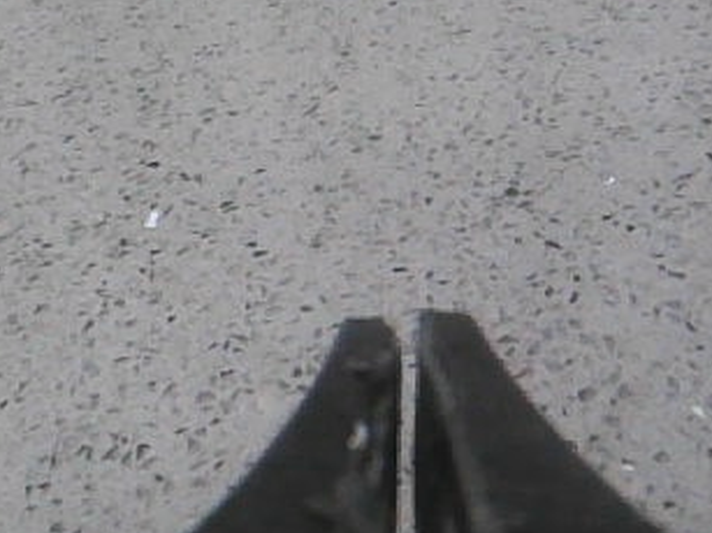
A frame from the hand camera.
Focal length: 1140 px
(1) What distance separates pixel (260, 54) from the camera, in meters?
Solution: Around 0.264 meters.
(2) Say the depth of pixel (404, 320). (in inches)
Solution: 7.6 inches.
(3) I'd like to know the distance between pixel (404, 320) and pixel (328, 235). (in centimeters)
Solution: That's roughly 2.7 centimeters.
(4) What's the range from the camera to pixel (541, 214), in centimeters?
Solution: Somewhere near 20.7 centimeters.
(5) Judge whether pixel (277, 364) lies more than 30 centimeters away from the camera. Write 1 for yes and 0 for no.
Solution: 0
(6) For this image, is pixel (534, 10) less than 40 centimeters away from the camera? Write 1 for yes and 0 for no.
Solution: 1
